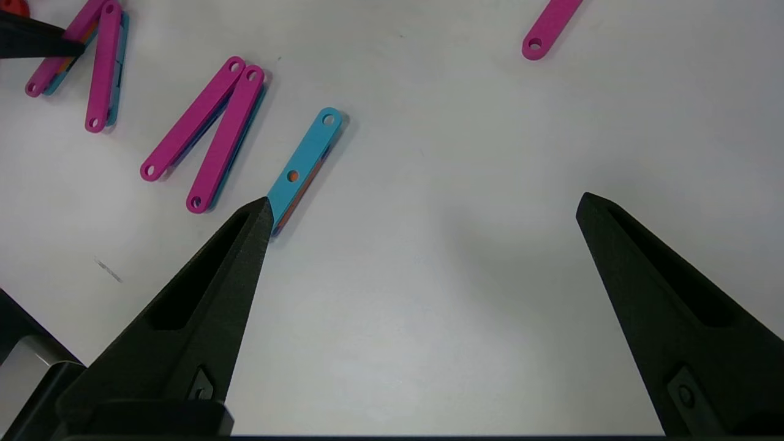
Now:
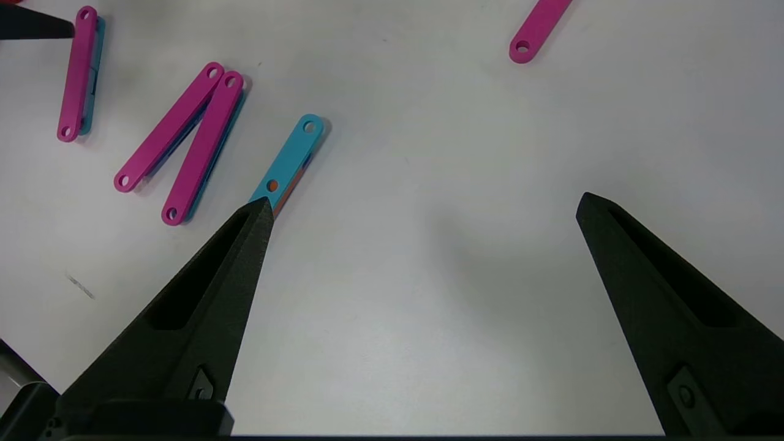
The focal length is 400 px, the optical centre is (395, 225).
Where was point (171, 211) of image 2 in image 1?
[195, 199]
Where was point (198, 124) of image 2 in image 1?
[221, 116]
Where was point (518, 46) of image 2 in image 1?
[531, 44]
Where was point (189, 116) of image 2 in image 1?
[212, 108]
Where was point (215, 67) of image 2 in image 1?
[237, 61]
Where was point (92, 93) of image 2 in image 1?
[118, 86]
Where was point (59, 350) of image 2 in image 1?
[88, 331]
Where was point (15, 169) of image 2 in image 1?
[44, 158]
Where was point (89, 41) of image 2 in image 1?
[114, 35]
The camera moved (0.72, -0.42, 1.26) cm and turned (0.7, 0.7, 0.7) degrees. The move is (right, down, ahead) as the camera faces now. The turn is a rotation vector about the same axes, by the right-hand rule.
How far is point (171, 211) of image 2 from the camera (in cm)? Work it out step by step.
Same point in image 1: (195, 199)
Lens distortion: small
With the camera's turn undone = (195, 199) rotated by (-0.7, -0.7, -0.7) degrees = (189, 206)
Disparity in x = 189 - 171 = 18 px
Pixels from centre = 189 - 395 = -206 px
Depth = (focal length · move right - pixels from centre · move ahead) / disparity = (400 · 0.72 - (-206) · 1.26) / 18 = (288 - (-259.56)) / 18 = 547.56 / 18 = 30.4 cm
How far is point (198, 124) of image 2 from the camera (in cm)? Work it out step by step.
Same point in image 1: (221, 116)
Lens distortion: small
With the camera's turn undone = (221, 116) rotated by (-0.7, -0.7, -0.7) degrees = (214, 123)
Disparity in x = 214 - 198 = 16 px
Pixels from centre = 214 - 395 = -181 px
Depth = (focal length · move right - pixels from centre · move ahead) / disparity = (400 · 0.72 - (-181) · 1.26) / 16 = (288 - (-228.06)) / 16 = 516.06 / 16 = 32.3 cm
